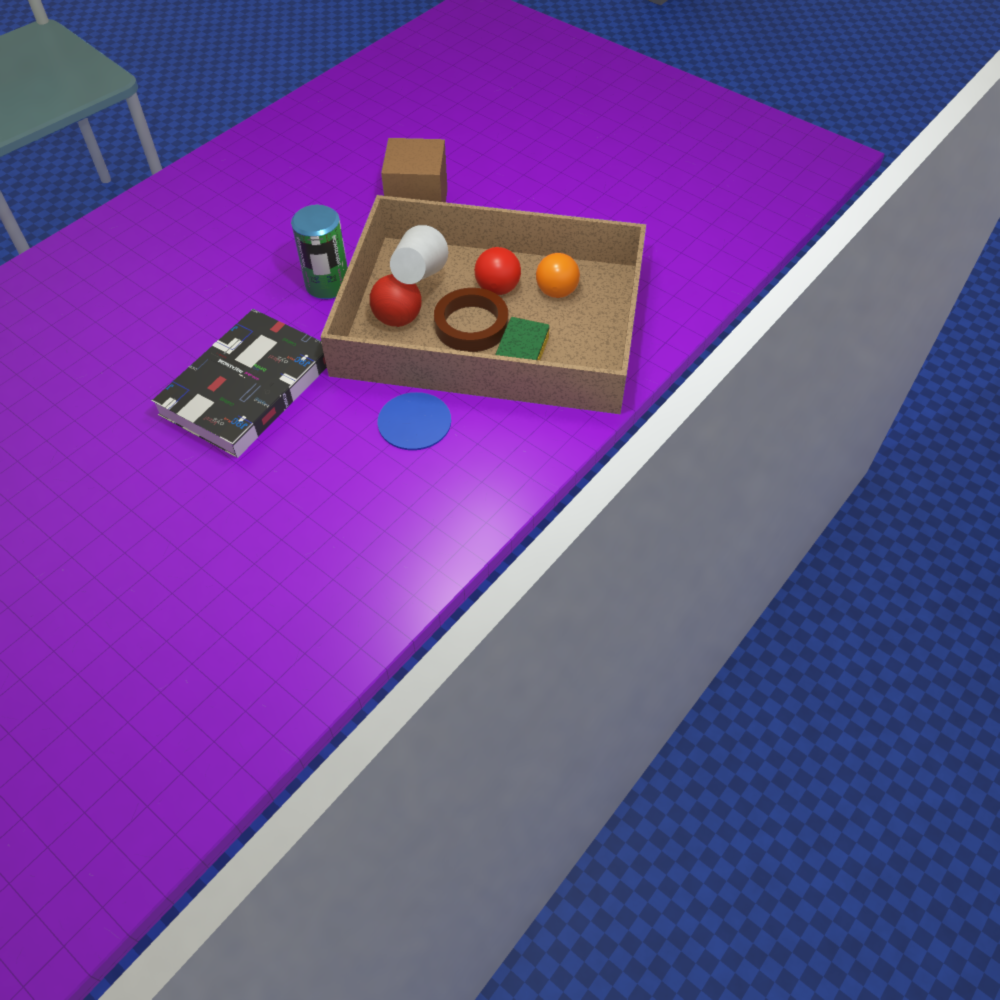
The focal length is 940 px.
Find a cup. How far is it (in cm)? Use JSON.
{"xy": [419, 254], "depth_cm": 125.3}
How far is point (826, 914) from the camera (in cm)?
156.6
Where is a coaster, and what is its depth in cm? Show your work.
Location: (414, 421)
Edge pixels: (378, 421), (450, 421)
Size in pixels = 450 - 378 = 72 px
Real size ≈ 9.5 cm
Depth = focal length × real size / size in pixels = 940 × 9.5 / 72 = 124.0 cm
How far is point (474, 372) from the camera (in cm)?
123.4
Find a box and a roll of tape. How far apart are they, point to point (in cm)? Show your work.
Box: at (415, 169), depth ≈ 141.0 cm
Roll of tape: at (466, 301), depth ≈ 135.6 cm
Offset across the image ≈ 22.3 cm
Depth offset = 141.0 - 135.6 = 5.4 cm
Total distance = √(offset across the image² + depth offset²) = √(22.3² + 5.4²) = 22.9 cm
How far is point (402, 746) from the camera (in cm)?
55.6
